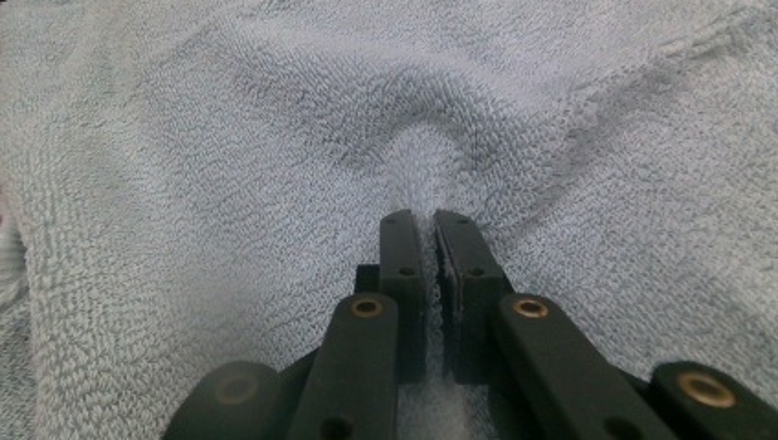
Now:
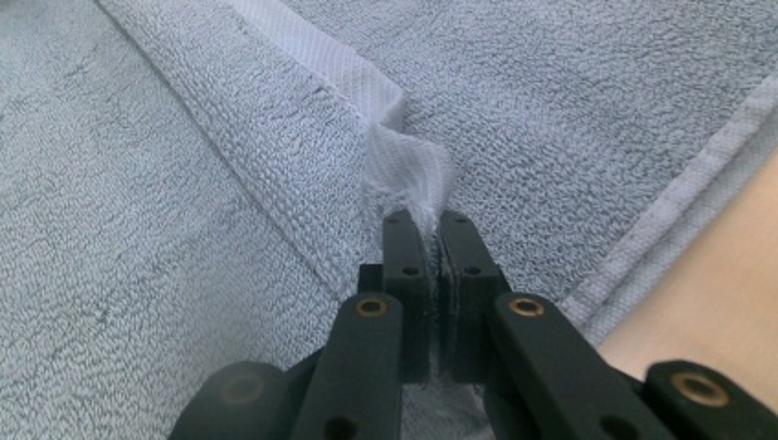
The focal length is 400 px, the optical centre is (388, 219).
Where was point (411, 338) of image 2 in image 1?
on the gripper
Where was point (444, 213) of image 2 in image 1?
moved
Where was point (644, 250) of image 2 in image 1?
moved
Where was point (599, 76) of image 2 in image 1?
out of view
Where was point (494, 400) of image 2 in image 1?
on the gripper
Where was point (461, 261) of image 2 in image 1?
on the gripper
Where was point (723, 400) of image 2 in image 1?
on the gripper
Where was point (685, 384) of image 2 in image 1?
on the gripper
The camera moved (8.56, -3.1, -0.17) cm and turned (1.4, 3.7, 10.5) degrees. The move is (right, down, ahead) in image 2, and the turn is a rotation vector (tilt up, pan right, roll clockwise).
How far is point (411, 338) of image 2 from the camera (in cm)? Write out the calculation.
In image 1: it moves with the camera, so can't triangulate
Estimated depth ≈ 7.8 cm
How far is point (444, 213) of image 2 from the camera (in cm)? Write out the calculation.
In image 1: it moved, so can't triangulate
Estimated depth ≈ 10.5 cm
